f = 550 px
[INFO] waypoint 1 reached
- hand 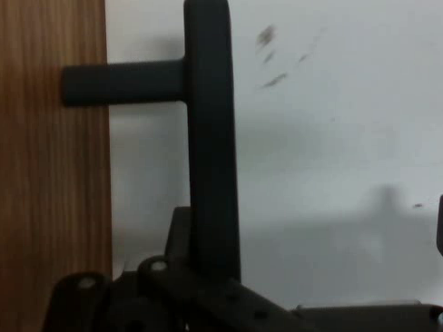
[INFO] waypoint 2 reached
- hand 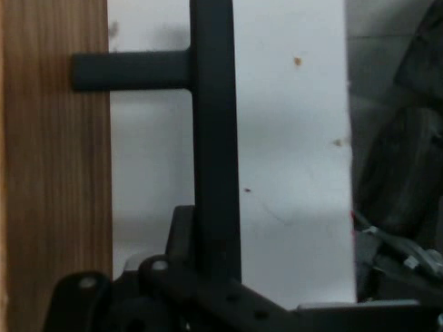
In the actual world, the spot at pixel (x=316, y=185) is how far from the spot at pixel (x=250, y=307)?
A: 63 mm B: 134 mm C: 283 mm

B: 134 mm

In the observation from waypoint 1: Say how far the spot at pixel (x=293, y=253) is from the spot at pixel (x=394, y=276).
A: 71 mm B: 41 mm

B: 41 mm

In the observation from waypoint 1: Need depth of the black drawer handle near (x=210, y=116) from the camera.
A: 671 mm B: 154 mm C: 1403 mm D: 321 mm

B: 154 mm

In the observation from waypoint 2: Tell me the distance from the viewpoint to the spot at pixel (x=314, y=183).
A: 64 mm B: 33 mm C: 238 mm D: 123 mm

C: 238 mm

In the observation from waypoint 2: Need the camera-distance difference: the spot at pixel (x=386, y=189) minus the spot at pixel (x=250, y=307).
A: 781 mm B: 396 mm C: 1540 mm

A: 781 mm

